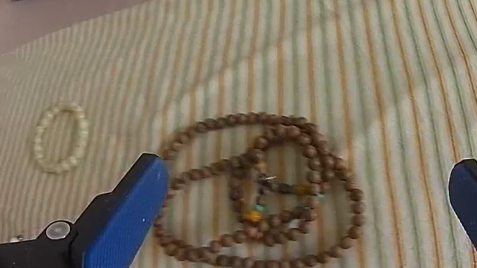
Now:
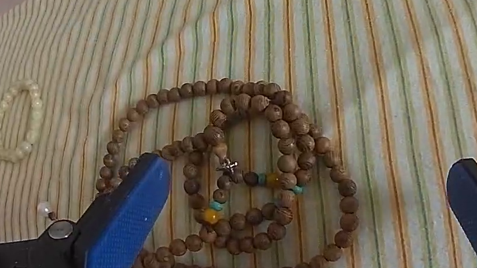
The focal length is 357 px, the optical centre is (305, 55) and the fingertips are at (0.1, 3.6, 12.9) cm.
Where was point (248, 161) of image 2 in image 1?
[281, 175]
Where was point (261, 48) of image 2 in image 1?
[290, 89]
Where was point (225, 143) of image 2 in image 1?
[264, 162]
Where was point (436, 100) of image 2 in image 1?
[423, 132]
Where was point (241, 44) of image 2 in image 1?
[273, 85]
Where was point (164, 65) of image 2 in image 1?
[207, 98]
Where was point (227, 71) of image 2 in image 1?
[263, 106]
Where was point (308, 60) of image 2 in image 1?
[326, 100]
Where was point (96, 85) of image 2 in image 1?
[145, 112]
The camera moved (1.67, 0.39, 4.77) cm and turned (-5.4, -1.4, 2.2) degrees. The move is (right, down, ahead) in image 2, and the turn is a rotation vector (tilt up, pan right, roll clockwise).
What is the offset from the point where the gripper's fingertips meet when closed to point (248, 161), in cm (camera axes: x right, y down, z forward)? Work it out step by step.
Match in image 1: (281, 175)
Lens distortion: small
With the camera's turn undone = (281, 175) rotated by (5.4, 1.4, -2.2) degrees = (294, 139)
Shift in x = 294 - 248 = 46 px
Pixels from centre = 294 - 305 = -11 px
Depth = (focal length * move right - pixels from centre * move ahead) / shift = (357 * 1.67 - (-11) * 4.77) / 46 = (596.19 - (-52.47)) / 46 = 648.66 / 46 = 14.1 cm
Right of the camera = (x - centre x) * depth / focal length = (248 - 305) * 14.1 / 357 = -2.3 cm
Down from the camera = (y - centre y) * depth / focal length = (161 - 55) * 14.1 / 357 = 4.2 cm
Offset = (right, down, depth) - fingertips = (-2.3, 4.2, 14.1) - (0.1, 3.6, 12.9) = (-2.4, 0.6, 1.2) cm
Between the fingers? maybe
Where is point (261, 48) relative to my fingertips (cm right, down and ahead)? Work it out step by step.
Match in image 1: (290, 89)
Lens distortion: small
With the camera's turn undone = (290, 89) rotated by (5.4, 1.4, -2.2) degrees = (299, 56)
Shift in x = 299 - 261 = 38 px
Pixels from centre = 299 - 305 = -6 px
Depth = (focal length * move right - pixels from centre * move ahead) / shift = (357 * 1.67 - (-6) * 4.77) / 38 = (596.19 - (-28.62)) / 38 = 624.81 / 38 = 16.4 cm
Right of the camera = (x - centre x) * depth / focal length = (261 - 305) * 16.4 / 357 = -2.0 cm
Down from the camera = (y - centre y) * depth / focal length = (48 - 55) * 16.4 / 357 = -0.3 cm
Offset = (right, down, depth) - fingertips = (-2.0, -0.3, 16.4) - (0.1, 3.6, 12.9) = (-2.1, -3.9, 3.5) cm
Between the fingers? no
